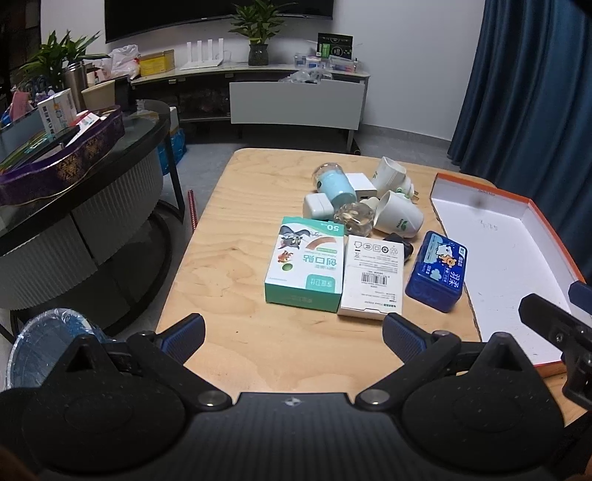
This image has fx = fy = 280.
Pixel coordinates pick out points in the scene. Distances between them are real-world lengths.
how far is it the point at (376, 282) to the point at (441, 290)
approx. 2.8 inches
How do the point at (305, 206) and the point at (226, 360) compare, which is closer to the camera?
the point at (226, 360)
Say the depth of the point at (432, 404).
approx. 2.0 inches
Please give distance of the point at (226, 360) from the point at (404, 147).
approx. 67.3 inches
